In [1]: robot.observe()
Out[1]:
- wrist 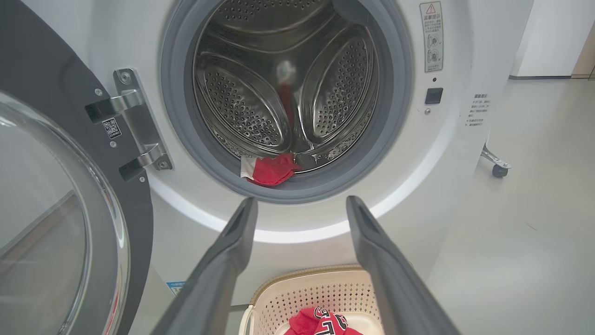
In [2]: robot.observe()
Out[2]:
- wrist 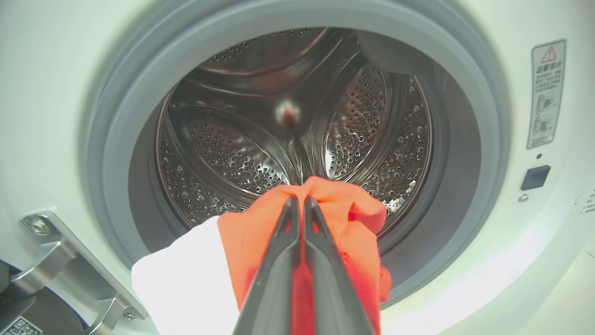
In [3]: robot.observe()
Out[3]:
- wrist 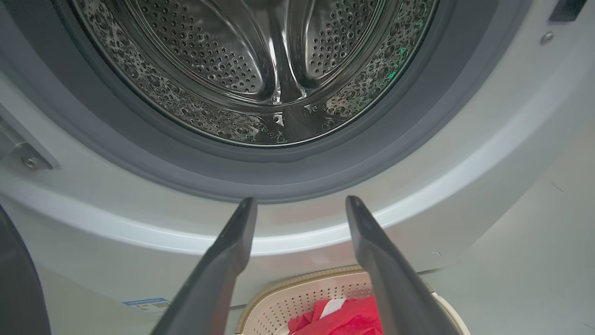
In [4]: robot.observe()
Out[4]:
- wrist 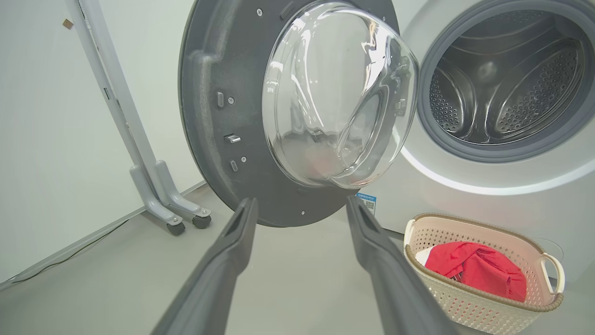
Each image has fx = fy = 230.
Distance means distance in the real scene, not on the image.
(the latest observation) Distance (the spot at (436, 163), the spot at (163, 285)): 705 mm
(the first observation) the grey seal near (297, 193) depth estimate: 396 mm
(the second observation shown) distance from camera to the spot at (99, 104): 130 mm
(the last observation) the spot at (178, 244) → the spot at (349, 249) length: 475 mm
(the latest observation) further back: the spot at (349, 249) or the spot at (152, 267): the spot at (349, 249)
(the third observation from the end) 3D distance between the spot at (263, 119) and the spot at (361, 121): 214 mm
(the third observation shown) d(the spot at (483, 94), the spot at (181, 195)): 286 mm
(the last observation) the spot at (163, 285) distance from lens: 500 mm
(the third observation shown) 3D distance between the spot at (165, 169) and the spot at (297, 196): 131 mm
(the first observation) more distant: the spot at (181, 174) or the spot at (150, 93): the spot at (181, 174)
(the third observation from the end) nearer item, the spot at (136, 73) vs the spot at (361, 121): the spot at (136, 73)
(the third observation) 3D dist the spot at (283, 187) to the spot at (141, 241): 161 mm
